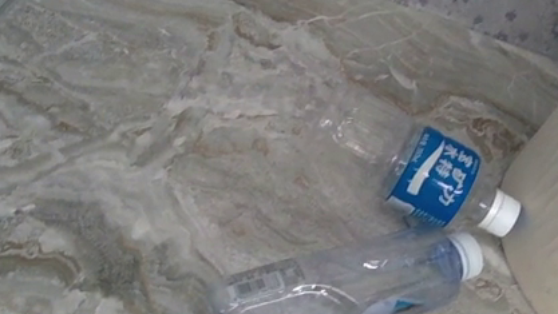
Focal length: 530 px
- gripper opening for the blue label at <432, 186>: 4.6 centimetres
